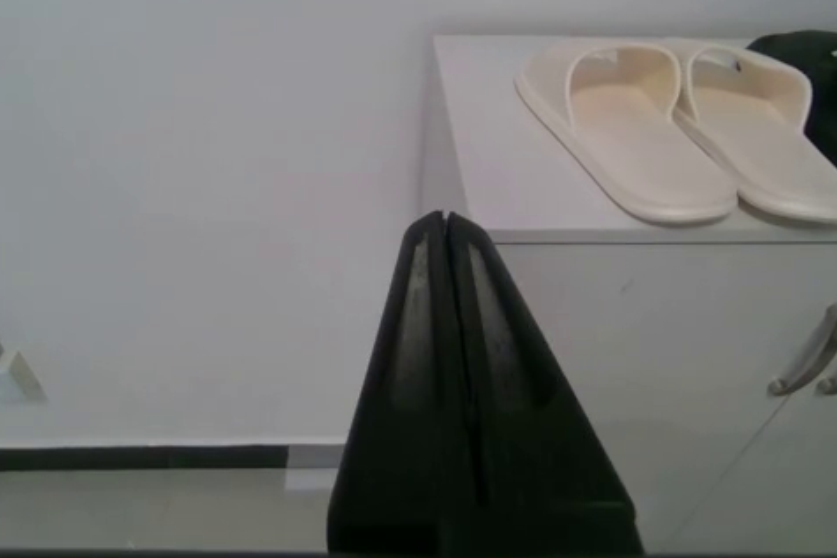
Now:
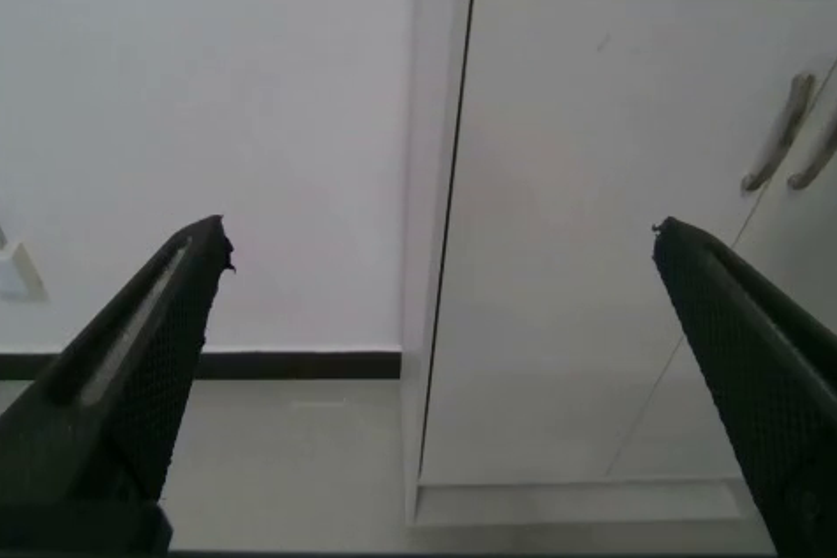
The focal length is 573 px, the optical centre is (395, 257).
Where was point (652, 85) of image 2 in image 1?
[678, 321]
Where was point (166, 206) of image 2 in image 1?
[166, 322]
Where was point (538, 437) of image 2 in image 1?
out of view
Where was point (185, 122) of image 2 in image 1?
[185, 248]
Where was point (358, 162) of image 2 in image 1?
[363, 283]
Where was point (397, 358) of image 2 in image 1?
hidden
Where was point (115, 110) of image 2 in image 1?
[112, 237]
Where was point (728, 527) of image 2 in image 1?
out of view
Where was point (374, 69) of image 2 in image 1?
[380, 200]
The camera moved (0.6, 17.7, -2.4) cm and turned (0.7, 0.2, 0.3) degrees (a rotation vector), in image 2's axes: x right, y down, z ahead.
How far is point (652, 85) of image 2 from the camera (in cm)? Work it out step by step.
Same point in image 1: (678, 321)
Lens distortion: small
With the camera's turn undone = (678, 321) rotated by (-0.7, -0.2, -0.3) degrees = (676, 327)
Parallax in y = 327 - 85 = 242 px
Pixels from centre = 327 - 257 = 70 px
Depth = (focal length · move down - pixels from centre · move ahead) / parallax = (573 · 17.7 - 70 · (-2.4)) / 242 = (10142.1 - (-168)) / 242 = 10310.1 / 242 = 42.6 cm
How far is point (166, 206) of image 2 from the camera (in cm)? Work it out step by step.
Same point in image 1: (166, 322)
Lens distortion: small
With the camera's turn undone = (166, 322) rotated by (-0.7, -0.2, -0.3) degrees = (164, 330)
Parallax in y = 330 - 206 = 124 px
Pixels from centre = 330 - 257 = 73 px
Depth = (focal length · move down - pixels from centre · move ahead) / parallax = (573 · 17.7 - 73 · (-2.4)) / 124 = (10142.1 - (-175.2)) / 124 = 10317.3 / 124 = 83.2 cm
